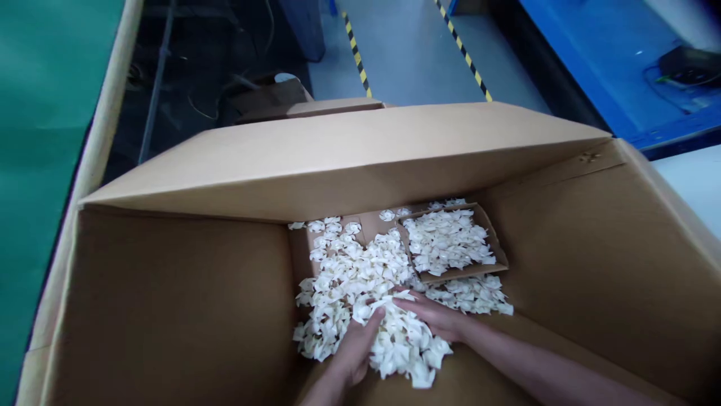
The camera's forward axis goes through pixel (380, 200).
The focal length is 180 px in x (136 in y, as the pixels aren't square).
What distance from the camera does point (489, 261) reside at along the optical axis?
0.429 m

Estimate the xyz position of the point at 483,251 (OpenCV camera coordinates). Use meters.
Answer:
(0.252, 0.168, 0.438)

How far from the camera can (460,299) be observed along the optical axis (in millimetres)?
467

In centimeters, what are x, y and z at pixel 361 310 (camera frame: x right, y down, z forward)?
(-3.6, 27.3, 32.9)

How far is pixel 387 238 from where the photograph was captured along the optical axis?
0.482 metres

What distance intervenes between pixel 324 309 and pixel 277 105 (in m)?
1.097

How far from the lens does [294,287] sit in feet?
1.508

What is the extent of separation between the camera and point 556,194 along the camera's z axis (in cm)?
28.2

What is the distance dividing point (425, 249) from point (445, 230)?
8.1 centimetres

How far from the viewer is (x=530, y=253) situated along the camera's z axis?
358 millimetres

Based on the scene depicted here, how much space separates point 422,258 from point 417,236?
77 mm

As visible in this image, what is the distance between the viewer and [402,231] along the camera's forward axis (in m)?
0.441

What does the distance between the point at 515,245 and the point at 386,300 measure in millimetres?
313

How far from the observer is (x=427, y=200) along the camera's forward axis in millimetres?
526

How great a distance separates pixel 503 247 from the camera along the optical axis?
0.412 m

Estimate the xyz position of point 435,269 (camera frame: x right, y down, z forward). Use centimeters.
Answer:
(13.0, 21.9, 42.3)
